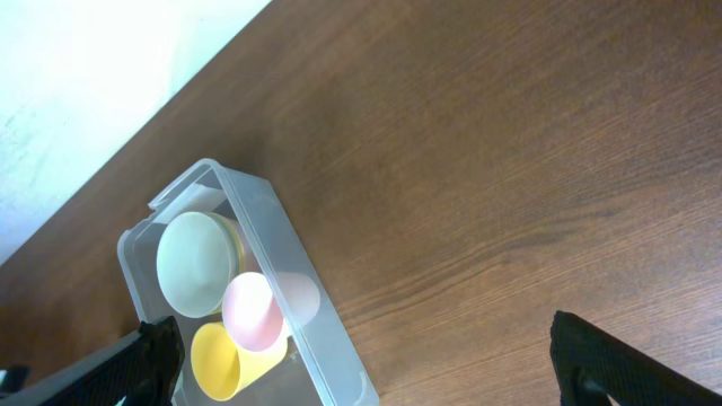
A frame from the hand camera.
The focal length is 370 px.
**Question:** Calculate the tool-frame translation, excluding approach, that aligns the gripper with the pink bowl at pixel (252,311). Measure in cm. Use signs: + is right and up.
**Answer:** (-10.2, -16.9)

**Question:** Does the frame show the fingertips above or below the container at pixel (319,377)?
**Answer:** above

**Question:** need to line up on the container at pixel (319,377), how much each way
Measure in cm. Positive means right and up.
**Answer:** (-3.4, -19.7)

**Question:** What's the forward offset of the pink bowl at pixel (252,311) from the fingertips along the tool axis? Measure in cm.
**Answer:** 20.1

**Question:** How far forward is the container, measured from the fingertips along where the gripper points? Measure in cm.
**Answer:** 15.2

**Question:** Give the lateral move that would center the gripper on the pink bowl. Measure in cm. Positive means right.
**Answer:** -10.2

